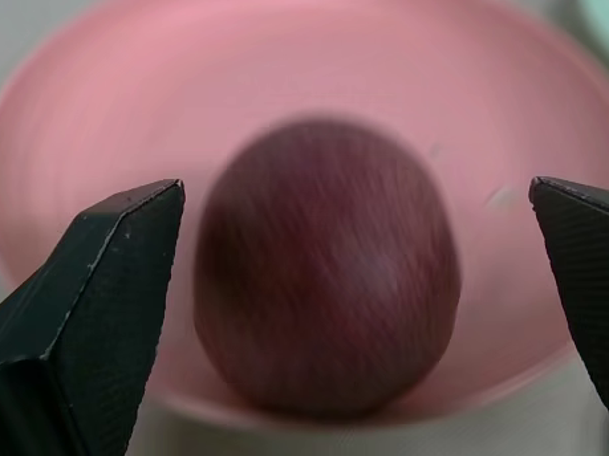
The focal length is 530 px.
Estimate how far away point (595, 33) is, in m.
0.212
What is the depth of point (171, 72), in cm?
20.6
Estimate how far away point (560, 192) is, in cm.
9.2
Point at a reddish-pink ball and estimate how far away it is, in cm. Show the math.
Pixel: (325, 288)
Endpoints: (327, 119), (327, 418)
Size in pixels = 418 − 119 = 299 px
Real size ≈ 5.5 cm
Distance from the camera = focal length × real size ÷ size in pixels = 530 × 5.5 ÷ 299 = 9.7 cm
